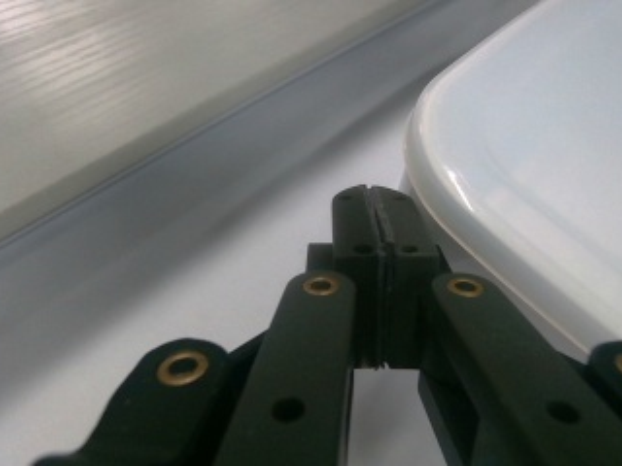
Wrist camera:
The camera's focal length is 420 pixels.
What's the camera's distance to the spot at pixel 173,272?
=> 0.135 metres
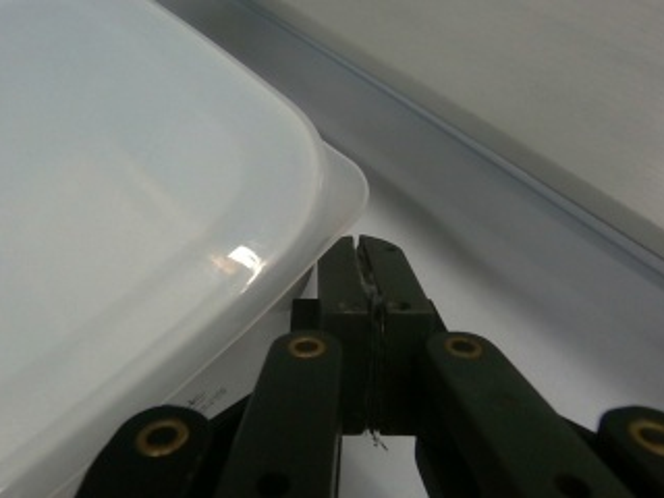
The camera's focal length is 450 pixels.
What's the camera's distance to the spot at pixel 445,391?
=> 0.064 metres
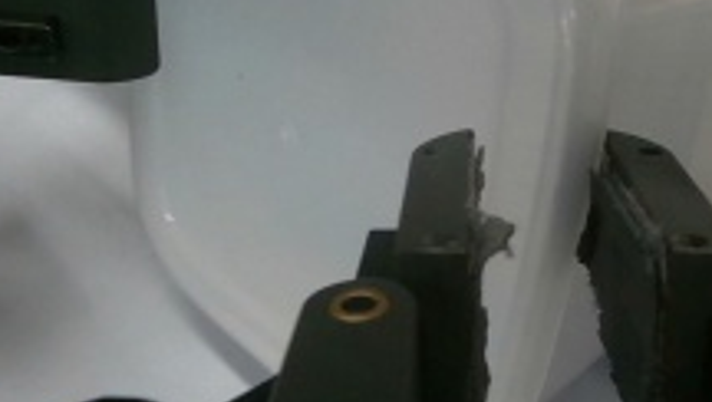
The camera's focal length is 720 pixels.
What's the camera's distance to the spot at pixel 327,242?
=> 0.170 metres
